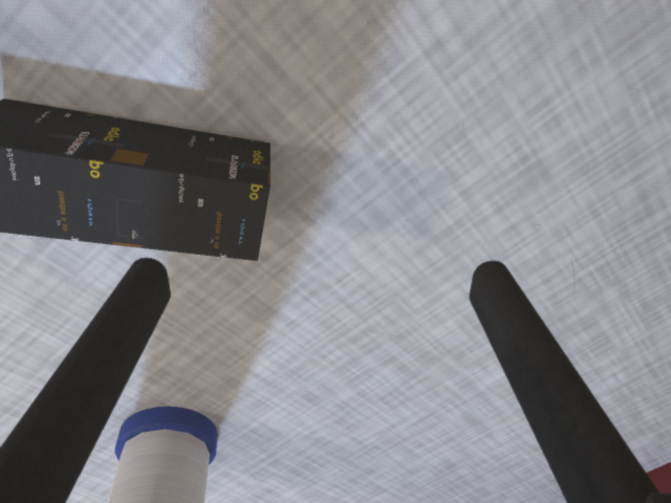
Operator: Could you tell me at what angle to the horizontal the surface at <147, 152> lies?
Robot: about 90°
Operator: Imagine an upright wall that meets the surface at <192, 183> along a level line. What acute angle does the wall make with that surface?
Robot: about 90°
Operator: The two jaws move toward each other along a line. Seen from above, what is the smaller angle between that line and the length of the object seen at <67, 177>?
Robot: about 11°
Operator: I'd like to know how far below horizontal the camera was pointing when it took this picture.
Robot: about 53°
